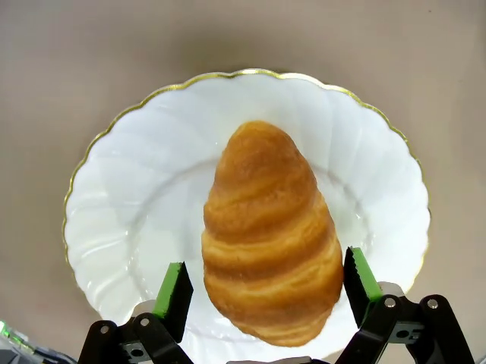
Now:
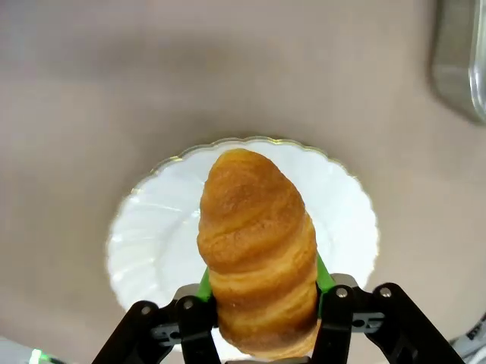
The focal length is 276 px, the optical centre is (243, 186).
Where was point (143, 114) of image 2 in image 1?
[141, 27]
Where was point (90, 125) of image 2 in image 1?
[72, 39]
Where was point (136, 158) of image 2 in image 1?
[122, 88]
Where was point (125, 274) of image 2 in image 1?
[90, 249]
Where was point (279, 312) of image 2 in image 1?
moved
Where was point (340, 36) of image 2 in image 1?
out of view
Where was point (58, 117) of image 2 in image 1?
[37, 29]
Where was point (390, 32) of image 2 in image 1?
out of view
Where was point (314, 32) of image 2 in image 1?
out of view
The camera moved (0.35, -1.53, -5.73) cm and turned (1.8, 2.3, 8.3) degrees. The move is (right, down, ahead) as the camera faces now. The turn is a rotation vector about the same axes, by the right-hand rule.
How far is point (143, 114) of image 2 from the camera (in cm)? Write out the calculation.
In image 1: (141, 27)
Lens distortion: too large to triangulate
Estimated depth: about 15.9 cm
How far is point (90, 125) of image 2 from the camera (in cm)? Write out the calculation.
In image 1: (72, 39)
Lens distortion: too large to triangulate
Estimated depth: about 15.6 cm
